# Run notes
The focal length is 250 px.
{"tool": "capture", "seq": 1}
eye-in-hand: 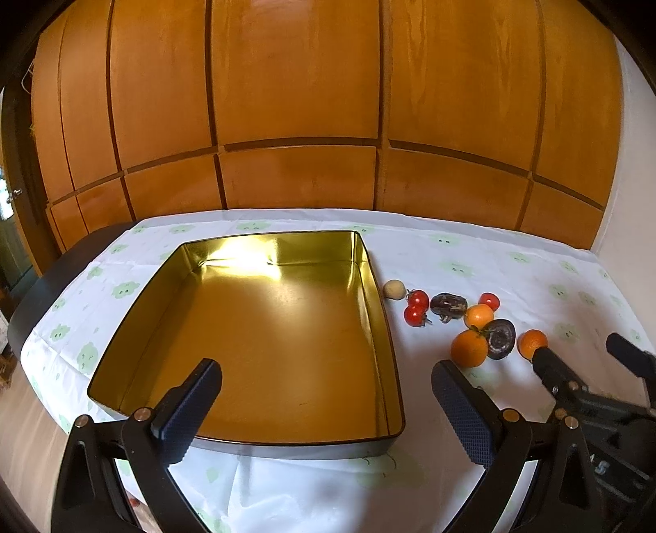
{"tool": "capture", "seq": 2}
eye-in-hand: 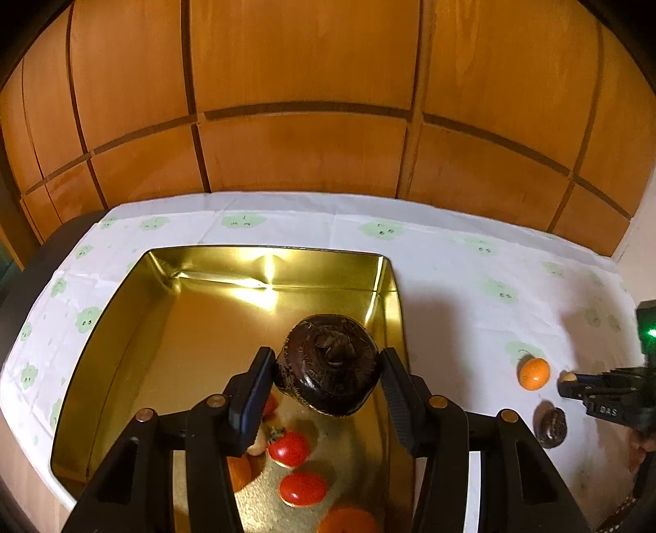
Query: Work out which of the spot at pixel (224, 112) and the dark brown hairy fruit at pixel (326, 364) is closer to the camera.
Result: the dark brown hairy fruit at pixel (326, 364)
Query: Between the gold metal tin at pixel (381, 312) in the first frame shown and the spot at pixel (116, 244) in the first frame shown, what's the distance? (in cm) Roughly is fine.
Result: 67 centimeters
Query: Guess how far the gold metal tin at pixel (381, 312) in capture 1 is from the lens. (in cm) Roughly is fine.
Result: 23 centimeters
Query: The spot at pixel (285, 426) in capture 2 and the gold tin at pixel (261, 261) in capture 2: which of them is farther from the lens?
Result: the gold tin at pixel (261, 261) in capture 2
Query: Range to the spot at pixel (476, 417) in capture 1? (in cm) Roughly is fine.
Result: 6 centimeters
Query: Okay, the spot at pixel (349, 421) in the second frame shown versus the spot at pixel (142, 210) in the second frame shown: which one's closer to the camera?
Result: the spot at pixel (349, 421) in the second frame shown
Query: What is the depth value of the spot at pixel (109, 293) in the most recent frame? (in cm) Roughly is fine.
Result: 26 centimeters
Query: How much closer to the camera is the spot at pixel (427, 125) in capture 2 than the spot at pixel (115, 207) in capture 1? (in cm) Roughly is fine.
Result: 30 centimeters
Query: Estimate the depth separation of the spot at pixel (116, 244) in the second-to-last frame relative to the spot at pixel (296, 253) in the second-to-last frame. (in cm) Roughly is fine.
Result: 13 centimeters
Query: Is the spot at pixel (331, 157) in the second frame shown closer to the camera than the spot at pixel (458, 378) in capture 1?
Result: no
